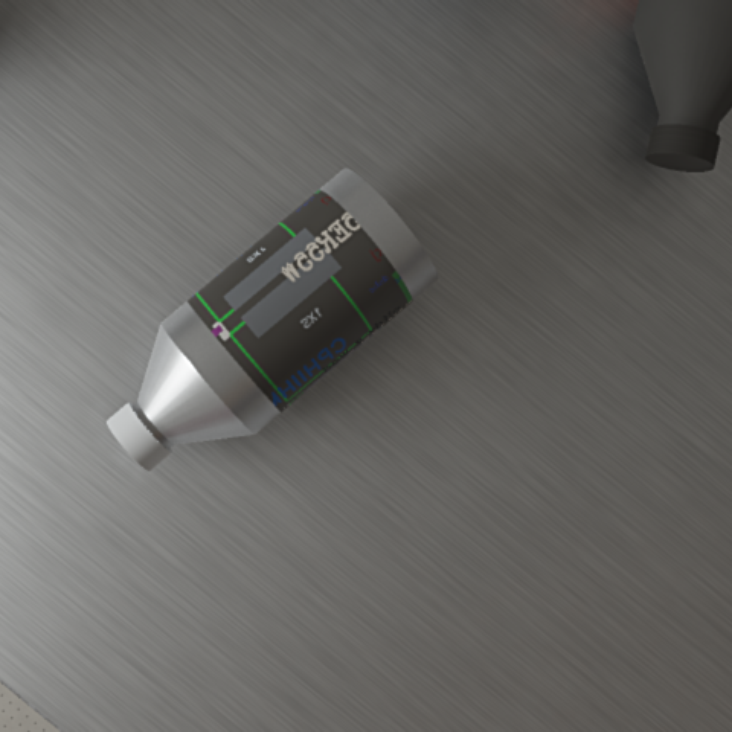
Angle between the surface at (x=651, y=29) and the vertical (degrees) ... 15
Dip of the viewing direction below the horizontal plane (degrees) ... 86
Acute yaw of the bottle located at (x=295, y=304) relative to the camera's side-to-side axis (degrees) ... 40
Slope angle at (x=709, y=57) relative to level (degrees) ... 29
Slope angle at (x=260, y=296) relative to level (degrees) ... 20
